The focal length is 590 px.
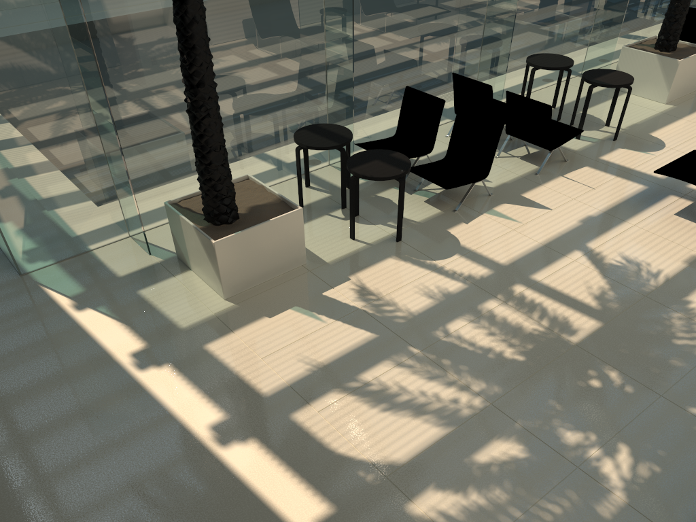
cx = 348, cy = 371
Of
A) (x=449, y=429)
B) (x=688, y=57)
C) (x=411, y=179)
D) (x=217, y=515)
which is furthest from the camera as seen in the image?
(x=688, y=57)

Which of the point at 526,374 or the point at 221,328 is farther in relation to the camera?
the point at 221,328

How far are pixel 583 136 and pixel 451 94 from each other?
6.60ft

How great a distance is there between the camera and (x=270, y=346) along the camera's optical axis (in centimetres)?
531

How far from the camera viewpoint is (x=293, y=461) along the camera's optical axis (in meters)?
4.38

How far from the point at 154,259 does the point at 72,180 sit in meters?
1.08

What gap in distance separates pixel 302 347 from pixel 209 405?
3.29 feet

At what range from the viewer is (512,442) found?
449 centimetres

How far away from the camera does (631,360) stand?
5134 millimetres

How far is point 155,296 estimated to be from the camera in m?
5.88

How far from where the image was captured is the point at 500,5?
809cm

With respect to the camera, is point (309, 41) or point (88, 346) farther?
point (309, 41)

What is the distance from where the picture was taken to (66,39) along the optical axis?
5287mm

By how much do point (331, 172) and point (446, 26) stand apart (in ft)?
8.34

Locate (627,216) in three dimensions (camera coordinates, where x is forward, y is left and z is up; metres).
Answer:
(6.92, -3.26, 1.81)

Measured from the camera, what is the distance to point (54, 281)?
607 cm

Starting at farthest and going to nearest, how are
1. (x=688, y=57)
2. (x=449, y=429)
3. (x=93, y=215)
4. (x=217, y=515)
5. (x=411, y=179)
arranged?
1. (x=688, y=57)
2. (x=411, y=179)
3. (x=93, y=215)
4. (x=449, y=429)
5. (x=217, y=515)

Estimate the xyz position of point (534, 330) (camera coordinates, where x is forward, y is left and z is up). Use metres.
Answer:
(5.44, -1.71, 0.37)

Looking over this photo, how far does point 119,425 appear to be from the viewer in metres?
4.65

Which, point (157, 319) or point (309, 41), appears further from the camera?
point (309, 41)

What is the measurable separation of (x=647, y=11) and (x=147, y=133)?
9.73 meters

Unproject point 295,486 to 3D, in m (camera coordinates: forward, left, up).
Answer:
(4.22, 0.37, -0.82)

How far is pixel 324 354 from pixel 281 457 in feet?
3.85
